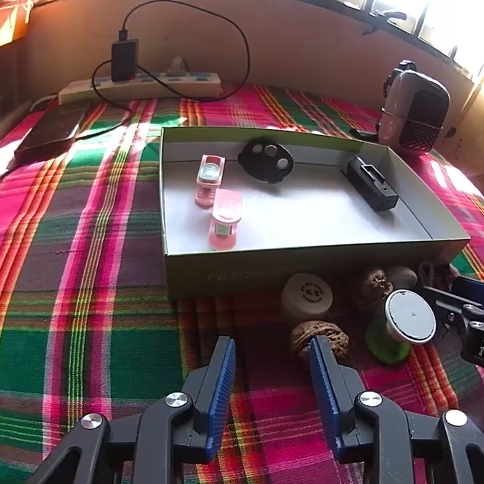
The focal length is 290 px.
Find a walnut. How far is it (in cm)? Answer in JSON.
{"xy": [370, 287], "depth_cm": 15.9}
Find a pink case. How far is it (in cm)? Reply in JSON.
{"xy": [228, 201], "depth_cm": 17.4}
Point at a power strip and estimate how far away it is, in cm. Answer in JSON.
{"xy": [192, 83], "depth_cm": 34.1}
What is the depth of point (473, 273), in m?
0.23
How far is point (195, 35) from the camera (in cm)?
36.3
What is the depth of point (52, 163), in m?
0.20
